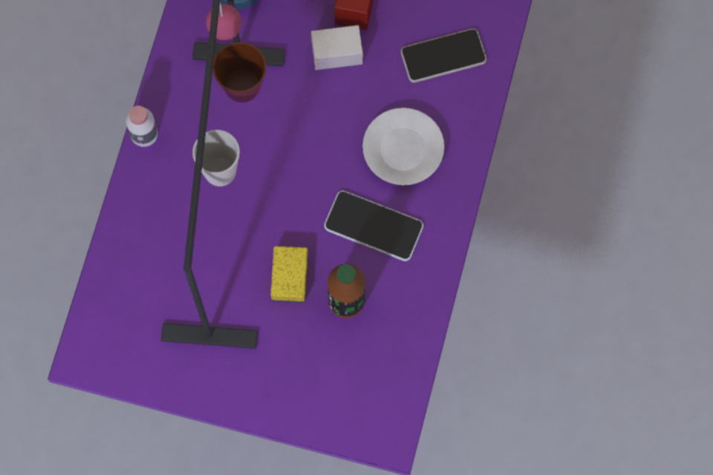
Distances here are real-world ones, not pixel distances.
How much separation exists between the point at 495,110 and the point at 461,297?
800mm

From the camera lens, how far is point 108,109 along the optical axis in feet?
13.511

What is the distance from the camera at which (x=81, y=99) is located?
4.124 meters

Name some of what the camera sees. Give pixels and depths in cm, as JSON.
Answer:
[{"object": "phone", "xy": [373, 225], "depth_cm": 321.7}, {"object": "block", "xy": [336, 47], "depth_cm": 325.8}]

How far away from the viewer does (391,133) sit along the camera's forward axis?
10.721 ft

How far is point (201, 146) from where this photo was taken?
2789 mm

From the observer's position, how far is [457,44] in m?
3.309

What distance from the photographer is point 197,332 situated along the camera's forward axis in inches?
124.46

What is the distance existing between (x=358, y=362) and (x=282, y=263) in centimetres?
20.9

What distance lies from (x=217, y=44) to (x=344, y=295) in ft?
1.807

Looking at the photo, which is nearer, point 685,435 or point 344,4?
point 344,4

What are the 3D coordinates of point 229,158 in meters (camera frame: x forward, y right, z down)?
(2.907, -0.197, -0.122)

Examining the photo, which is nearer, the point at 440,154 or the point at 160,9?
the point at 440,154

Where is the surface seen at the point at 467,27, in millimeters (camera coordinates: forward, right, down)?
(3327, 196, -371)

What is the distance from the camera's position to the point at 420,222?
321.9cm

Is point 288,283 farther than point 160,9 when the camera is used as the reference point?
No

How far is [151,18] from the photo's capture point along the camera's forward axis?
417.7 cm

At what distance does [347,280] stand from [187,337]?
0.322 m
